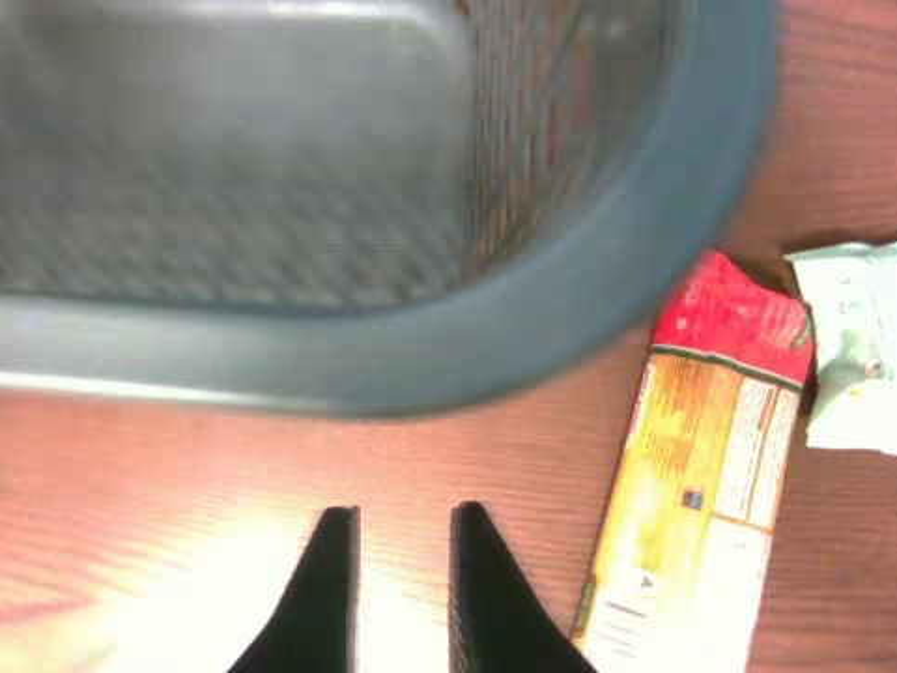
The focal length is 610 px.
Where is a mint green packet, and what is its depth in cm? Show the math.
Position in the image: (884, 408)
Opposite edges: (862, 244), (885, 452)
Span in the image = √((885 − 862)² + (452 − 244)²) = 209 px
Real span ≈ 11.7 cm
Depth = focal length × real span / span in the image = 610 × 11.7 / 209 = 34.1 cm
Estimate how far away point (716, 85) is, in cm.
9.8
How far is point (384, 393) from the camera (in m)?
0.089
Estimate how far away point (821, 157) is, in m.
0.383
